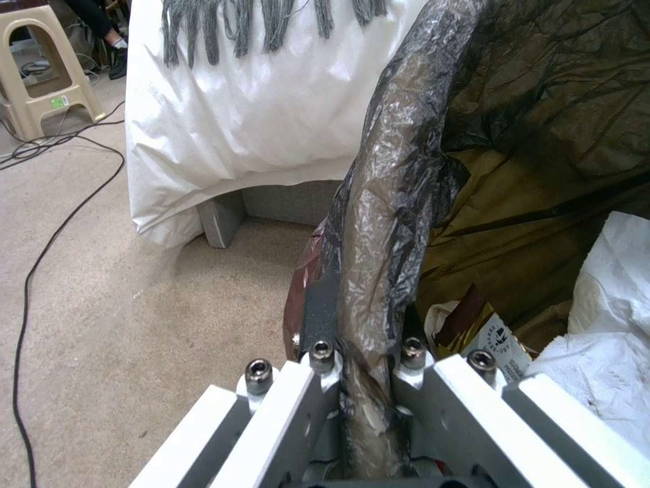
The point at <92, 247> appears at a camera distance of eighty-four centimetres.
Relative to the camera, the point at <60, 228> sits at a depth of ninety centimetres.
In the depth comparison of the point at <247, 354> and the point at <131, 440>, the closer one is the point at <131, 440>.
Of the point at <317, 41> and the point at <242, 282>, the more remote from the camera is the point at <242, 282>.
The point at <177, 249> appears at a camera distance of eighty centimetres.
